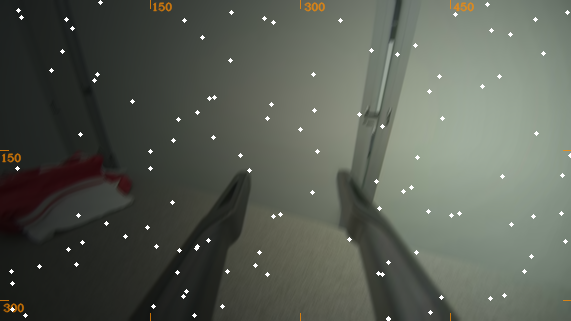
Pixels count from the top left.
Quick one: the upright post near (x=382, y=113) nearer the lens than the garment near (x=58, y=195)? No.
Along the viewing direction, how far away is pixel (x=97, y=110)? 753 millimetres.
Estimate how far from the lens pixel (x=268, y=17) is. 462 millimetres.
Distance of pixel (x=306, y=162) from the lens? 571 millimetres.
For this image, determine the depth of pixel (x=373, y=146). 509 millimetres.
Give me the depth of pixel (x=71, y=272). 229 millimetres.
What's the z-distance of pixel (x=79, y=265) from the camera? 238 millimetres.
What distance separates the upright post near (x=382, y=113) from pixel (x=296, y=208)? 344 millimetres.
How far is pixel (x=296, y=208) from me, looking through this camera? 641 millimetres.
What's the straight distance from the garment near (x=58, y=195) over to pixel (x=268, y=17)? 492 millimetres.
